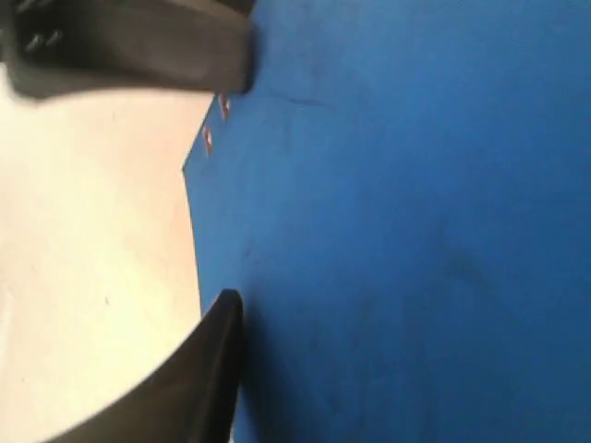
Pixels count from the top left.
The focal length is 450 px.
> Is pixel [45, 351] less than 16 centimetres away from where the picture was taken? Reply YES or NO.
NO
> Find the depth of pixel [401, 422].
Roughly 6.6 centimetres.
> nearer the camera? pixel [372, 380] or pixel [24, 263]
Looks like pixel [372, 380].
> Which one is farther, camera-wise: pixel [37, 150] or pixel [43, 357]?
It's pixel [37, 150].
> Camera distance of pixel [40, 358]?
Around 29.7 centimetres.
> Q: distance between pixel [372, 380] and pixel [401, 422]?
I get 1.1 centimetres.
